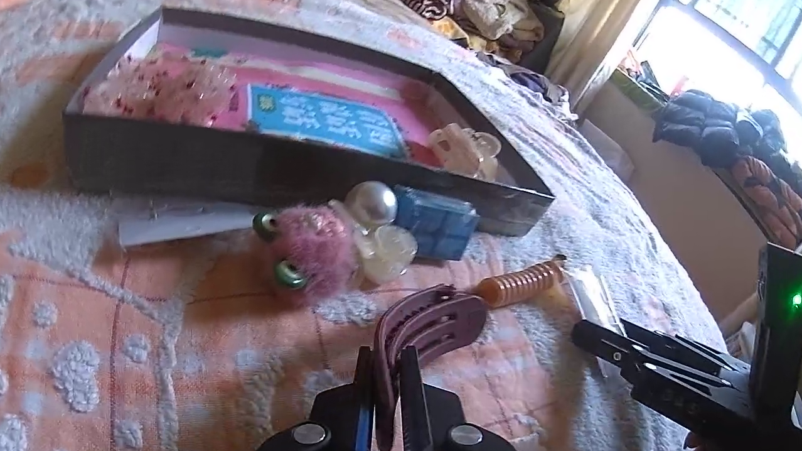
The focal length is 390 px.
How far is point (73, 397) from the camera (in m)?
0.089
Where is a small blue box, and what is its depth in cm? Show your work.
Pixel: (443, 222)
Opposite edges: (423, 256), (438, 194)
Size in the image = sqrt((438 - 423)^2 + (256 - 194)^2) = 64 px
Physical size ≈ 3.2 cm
Depth = focal length * physical size / size in the image = 390 * 3.2 / 64 = 19.5 cm
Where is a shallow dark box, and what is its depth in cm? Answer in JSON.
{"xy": [112, 154], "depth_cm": 13.3}
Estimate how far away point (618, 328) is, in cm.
22.6
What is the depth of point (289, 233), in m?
0.138
